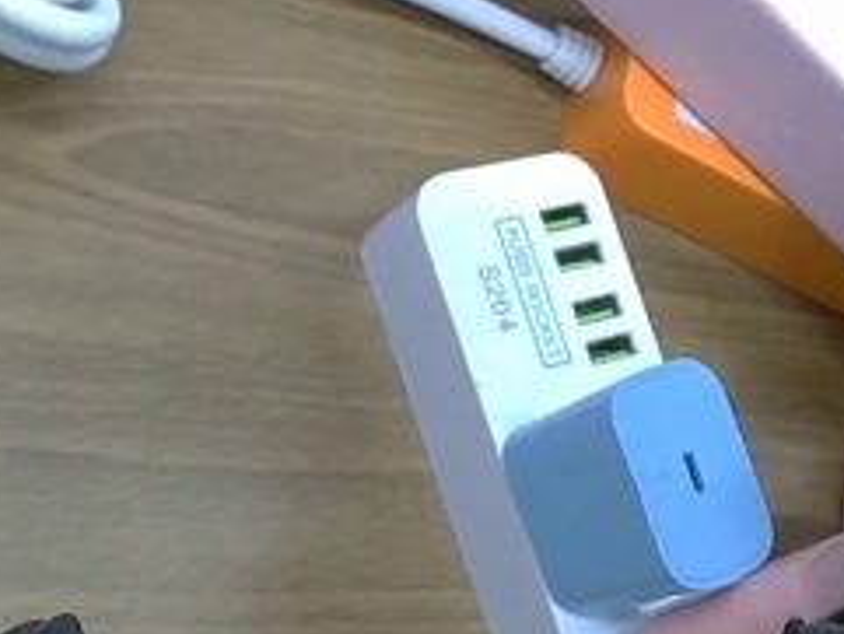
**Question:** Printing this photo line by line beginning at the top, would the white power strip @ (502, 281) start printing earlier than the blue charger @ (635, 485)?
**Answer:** yes

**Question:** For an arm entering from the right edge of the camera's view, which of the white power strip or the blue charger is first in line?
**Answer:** the blue charger

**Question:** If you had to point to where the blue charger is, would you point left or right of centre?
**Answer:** right

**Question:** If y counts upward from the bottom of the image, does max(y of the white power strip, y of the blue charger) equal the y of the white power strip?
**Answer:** yes

